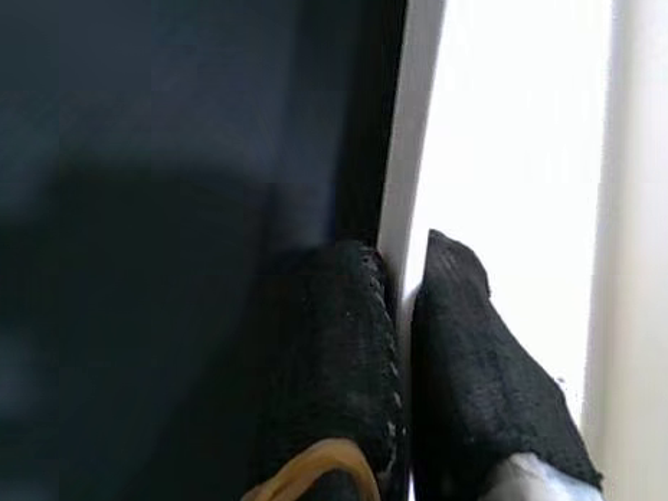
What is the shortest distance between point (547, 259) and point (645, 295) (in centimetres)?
2.4

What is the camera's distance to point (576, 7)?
0.431 ft

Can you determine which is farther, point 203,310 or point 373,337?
point 203,310

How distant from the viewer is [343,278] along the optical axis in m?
0.072

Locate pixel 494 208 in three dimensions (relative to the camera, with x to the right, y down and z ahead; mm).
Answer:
(35, -9, 122)

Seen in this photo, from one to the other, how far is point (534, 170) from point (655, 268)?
0.115 ft

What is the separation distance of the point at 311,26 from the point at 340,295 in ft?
0.263

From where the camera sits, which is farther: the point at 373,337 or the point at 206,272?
the point at 206,272

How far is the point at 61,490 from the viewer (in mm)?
109

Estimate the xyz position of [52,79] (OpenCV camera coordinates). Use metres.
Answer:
(-0.058, -0.035, 0.118)

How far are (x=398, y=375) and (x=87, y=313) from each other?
2.90 inches

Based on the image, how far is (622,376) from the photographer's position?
12.4cm

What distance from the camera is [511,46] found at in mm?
128

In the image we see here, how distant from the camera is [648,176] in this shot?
0.428 feet

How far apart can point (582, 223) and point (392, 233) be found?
0.073 metres

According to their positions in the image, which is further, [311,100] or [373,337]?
[311,100]

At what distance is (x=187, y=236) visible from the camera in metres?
0.118

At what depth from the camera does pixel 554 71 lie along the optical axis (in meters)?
0.130

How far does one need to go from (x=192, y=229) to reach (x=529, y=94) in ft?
0.262

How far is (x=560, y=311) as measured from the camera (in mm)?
125

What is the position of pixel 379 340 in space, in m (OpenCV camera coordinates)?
(0.005, 0.010, 0.065)
